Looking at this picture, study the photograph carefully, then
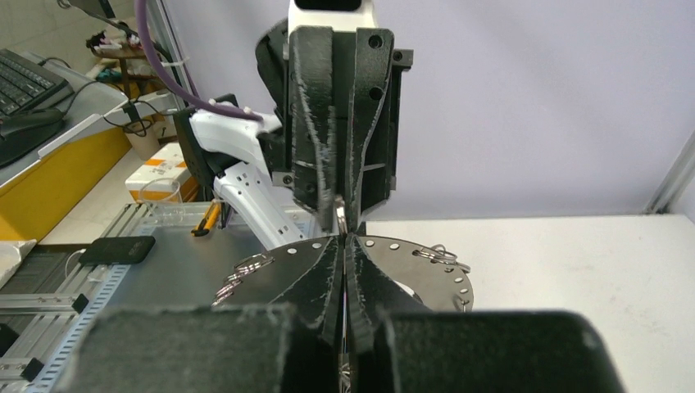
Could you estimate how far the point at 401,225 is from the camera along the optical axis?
0.809m

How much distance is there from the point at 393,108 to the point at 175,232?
29.64 inches

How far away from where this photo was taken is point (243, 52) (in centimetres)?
66.2

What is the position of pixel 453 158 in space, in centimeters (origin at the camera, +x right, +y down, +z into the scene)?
(23.2, -9.0, 77.6)

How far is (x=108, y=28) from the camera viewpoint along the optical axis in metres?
2.254

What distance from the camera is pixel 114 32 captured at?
7.391 ft

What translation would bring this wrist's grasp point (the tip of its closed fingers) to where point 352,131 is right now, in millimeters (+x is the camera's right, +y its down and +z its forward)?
(4, -53, 34)

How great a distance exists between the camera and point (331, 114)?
7.86 inches

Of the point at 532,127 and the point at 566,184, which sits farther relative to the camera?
the point at 566,184

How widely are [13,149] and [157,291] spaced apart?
374mm

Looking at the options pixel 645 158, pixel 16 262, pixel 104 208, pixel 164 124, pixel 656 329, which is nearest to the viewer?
pixel 656 329

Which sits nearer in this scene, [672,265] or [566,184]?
[672,265]

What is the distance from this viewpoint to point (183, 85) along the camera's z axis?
2.225 ft

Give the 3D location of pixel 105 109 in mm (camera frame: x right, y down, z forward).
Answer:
(-317, -118, 457)

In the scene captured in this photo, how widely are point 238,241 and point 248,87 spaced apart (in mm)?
333

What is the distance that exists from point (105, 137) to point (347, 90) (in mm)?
2872

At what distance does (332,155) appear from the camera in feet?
0.642

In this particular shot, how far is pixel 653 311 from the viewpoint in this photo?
59.8 centimetres

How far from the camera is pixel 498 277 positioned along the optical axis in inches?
26.59

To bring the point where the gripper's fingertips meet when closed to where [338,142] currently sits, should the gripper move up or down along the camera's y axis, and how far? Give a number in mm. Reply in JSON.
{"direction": "up", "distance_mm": 50}

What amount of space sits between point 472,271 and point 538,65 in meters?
0.405

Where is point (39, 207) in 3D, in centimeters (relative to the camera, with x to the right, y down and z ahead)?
(-175.8, 4.7, 199.5)

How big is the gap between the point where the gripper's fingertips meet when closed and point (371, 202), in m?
0.066

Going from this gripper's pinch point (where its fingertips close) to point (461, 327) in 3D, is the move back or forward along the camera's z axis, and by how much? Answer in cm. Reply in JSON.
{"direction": "back", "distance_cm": 11.8}

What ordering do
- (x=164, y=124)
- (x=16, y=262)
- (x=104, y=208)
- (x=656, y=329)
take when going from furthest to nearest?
1. (x=164, y=124)
2. (x=104, y=208)
3. (x=16, y=262)
4. (x=656, y=329)

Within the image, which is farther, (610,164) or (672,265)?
(610,164)

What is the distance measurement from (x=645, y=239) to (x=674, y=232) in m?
0.068
